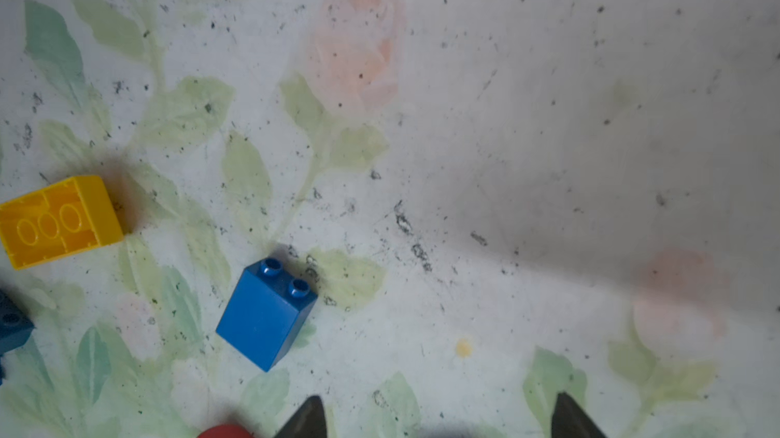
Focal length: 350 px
**Question:** If the picture were flipped upside down, would the small yellow lego located at (59, 221) be above the blue lego located at (269, 306)?
**Answer:** no

**Question:** In the camera image, is it false that the blue lego located at (269, 306) isn't on the small yellow lego located at (59, 221)'s right?
**Answer:** yes

**Question:** If the camera photo were rotated 360 degrees, which side of the blue lego located at (269, 306) would the small yellow lego located at (59, 221) appear on: left or right?
**Answer:** left

